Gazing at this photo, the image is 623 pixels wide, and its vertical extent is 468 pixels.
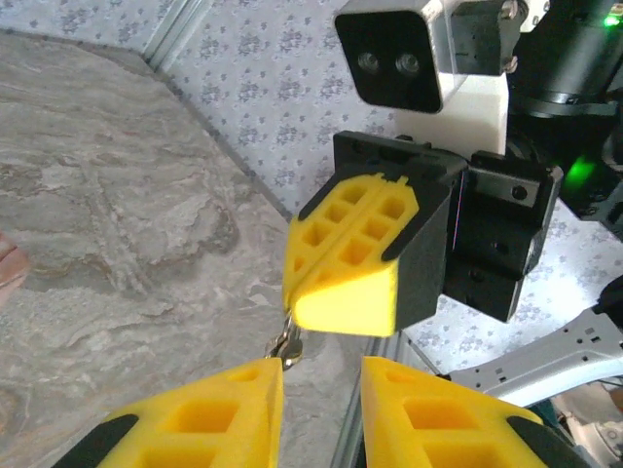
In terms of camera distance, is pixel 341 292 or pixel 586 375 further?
pixel 586 375

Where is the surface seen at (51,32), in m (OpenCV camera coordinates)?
(-0.403, -0.313, 0.589)

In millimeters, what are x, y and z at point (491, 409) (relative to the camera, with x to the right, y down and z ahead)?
(31, 30, 65)

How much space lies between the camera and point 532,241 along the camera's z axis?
13.2cm

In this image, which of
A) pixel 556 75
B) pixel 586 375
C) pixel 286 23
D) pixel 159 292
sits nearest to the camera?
pixel 556 75

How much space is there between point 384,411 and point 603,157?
186mm

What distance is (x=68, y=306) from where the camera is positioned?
1.162ft

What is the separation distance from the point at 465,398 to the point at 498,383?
400 mm

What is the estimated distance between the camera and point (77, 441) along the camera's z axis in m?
0.297

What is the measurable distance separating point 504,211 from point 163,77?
0.795m

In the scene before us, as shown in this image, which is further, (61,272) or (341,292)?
(61,272)

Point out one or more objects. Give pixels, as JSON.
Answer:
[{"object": "small silver key", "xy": [285, 345]}]

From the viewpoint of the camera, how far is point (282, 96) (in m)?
0.703

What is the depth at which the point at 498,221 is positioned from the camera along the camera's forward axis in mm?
136

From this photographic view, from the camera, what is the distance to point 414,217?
12.3cm

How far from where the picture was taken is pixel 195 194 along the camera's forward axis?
0.604 meters

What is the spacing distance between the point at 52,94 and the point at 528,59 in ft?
1.864

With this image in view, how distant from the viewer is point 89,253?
40.4 centimetres
